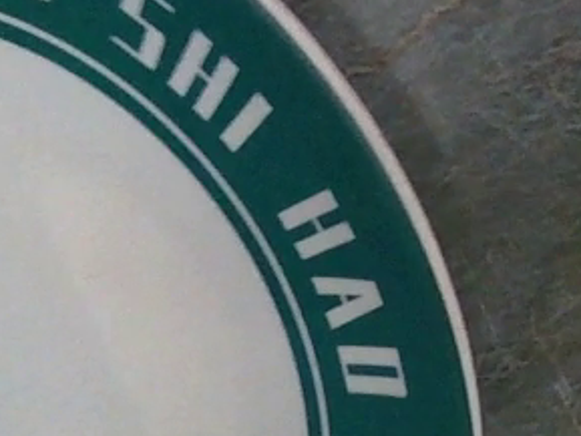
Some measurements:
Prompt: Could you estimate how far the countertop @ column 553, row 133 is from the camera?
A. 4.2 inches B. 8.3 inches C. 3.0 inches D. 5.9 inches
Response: A

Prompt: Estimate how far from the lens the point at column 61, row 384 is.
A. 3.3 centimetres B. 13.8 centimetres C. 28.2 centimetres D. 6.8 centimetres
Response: B

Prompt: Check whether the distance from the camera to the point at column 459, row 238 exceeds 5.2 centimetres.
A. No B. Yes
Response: B

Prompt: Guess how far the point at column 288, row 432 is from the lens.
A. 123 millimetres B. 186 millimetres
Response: A

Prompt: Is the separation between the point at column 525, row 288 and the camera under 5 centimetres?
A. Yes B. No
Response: B

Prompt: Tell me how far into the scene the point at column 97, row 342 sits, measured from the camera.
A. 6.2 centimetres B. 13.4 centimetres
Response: B

